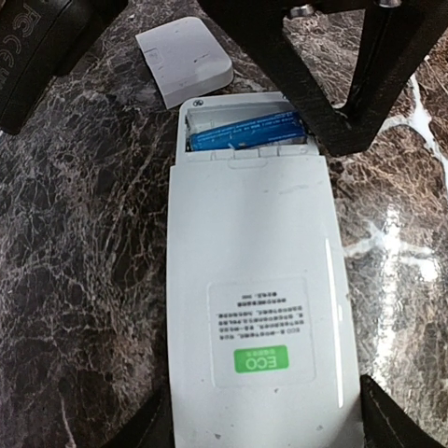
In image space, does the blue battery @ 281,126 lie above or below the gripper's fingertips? above
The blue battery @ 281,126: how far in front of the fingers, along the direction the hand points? around 2.1 in
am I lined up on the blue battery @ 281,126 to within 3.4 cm no
